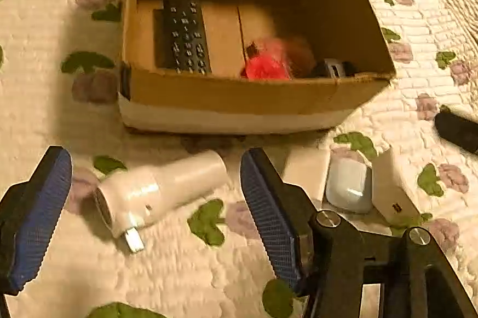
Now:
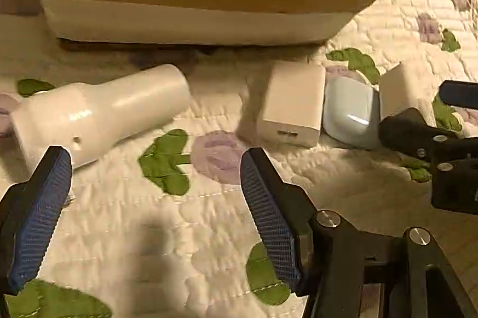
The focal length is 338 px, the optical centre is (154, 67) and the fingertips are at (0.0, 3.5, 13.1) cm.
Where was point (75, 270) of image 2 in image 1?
[143, 296]
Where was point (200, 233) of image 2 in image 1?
[231, 272]
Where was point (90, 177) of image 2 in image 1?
[152, 232]
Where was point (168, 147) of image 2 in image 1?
[209, 212]
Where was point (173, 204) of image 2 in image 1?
[212, 252]
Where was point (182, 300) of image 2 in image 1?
[217, 316]
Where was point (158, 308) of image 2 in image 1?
out of view
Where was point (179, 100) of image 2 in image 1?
[219, 178]
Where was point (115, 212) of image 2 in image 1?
[171, 257]
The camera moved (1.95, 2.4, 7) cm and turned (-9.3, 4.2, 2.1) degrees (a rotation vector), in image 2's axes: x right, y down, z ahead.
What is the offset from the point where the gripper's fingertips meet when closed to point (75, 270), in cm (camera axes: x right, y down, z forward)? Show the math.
In image 1: (143, 296)
Lens distortion: too large to triangulate
Depth by eye ≈ 13.2 cm
Right of the camera ≈ -3.6 cm
Down from the camera ≈ 9.4 cm
From the fingertips = (right, down, depth) − fingertips = (-3.6, 9.4, 13.2) − (0.0, 3.5, 13.1) = (-3.6, 5.9, 0.1) cm
Would the fingertips close on that exact spot? no
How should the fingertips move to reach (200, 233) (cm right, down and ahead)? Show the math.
In image 1: (231, 272)
Lens distortion: too large to triangulate
Depth by eye ≈ 14.8 cm
Right of the camera ≈ 2.2 cm
Down from the camera ≈ 8.0 cm
From the fingertips = (right, down, depth) − fingertips = (2.2, 8.0, 14.8) − (0.0, 3.5, 13.1) = (2.2, 4.5, 1.7) cm
Would the fingertips close on that exact spot? no
